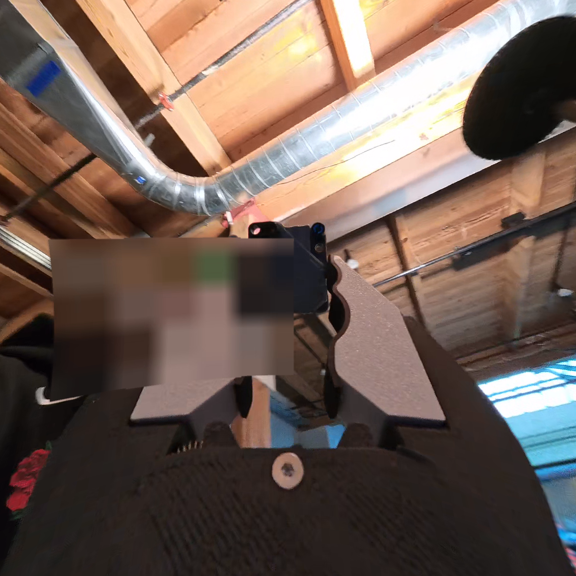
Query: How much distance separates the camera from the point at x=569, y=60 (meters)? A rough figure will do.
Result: approximately 0.80 meters
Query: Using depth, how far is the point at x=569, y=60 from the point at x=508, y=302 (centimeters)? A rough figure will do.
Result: approximately 416 centimeters
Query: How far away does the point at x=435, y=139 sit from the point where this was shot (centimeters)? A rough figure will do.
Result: approximately 189 centimeters
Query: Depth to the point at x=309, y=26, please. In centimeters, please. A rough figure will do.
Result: approximately 183 centimeters
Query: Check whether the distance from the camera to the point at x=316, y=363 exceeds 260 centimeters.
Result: yes
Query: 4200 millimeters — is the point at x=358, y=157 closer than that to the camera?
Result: yes
